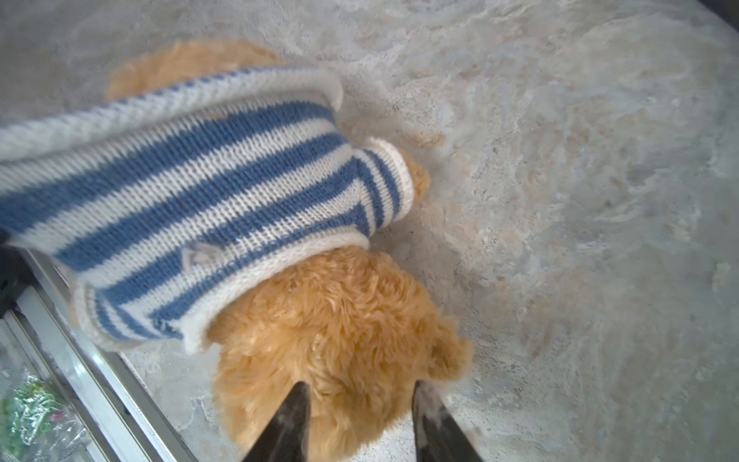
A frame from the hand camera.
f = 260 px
Prompt: If the end effector should aim straight at the blue-and-white striped sweater at (191,191), what in-plane move is needed?
Response: Left by 6 cm; up by 6 cm

Prompt: Distance from the jaw tips to the blue-and-white striped sweater at (191,191) along the approach axis?
Response: 3 cm

